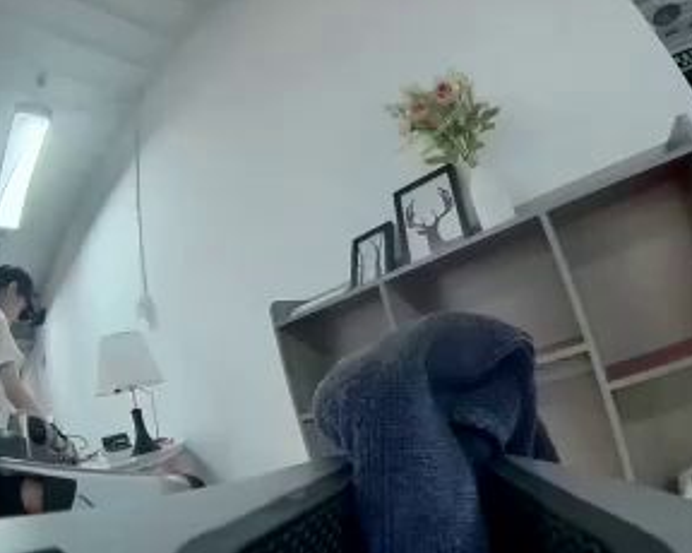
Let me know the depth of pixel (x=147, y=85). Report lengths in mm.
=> About 2102 mm.
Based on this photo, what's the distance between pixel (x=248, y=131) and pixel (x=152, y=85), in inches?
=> Estimated: 52.0 in.
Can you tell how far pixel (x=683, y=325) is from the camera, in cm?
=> Around 43.3 cm.
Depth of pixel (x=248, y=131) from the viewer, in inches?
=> Pixel (x=248, y=131) sits about 49.5 in away.
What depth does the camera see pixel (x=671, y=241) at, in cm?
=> About 45.2 cm from the camera.
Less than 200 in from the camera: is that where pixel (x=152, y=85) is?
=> yep
